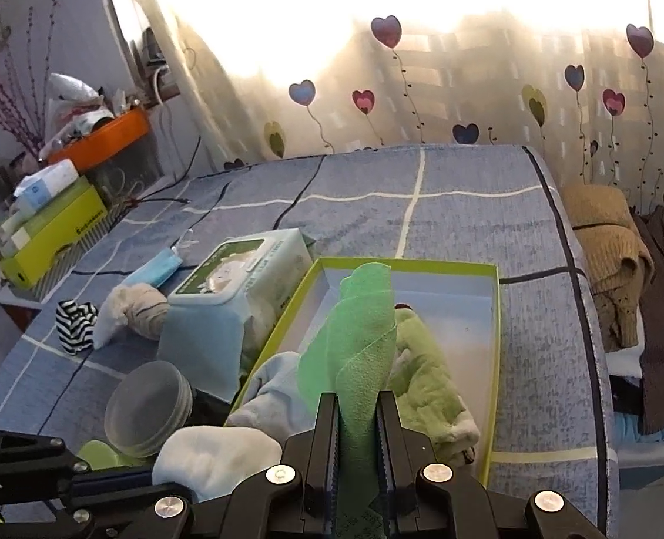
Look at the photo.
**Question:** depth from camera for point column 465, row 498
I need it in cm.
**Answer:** Around 6.3 centimetres

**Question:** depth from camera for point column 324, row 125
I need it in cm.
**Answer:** Around 61.2 centimetres

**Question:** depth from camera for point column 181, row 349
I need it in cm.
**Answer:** Around 24.5 centimetres

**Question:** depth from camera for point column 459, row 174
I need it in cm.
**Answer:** Around 46.0 centimetres

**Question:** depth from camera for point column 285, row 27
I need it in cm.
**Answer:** Around 55.0 centimetres

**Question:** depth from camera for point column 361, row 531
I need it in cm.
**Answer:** Around 8.9 centimetres

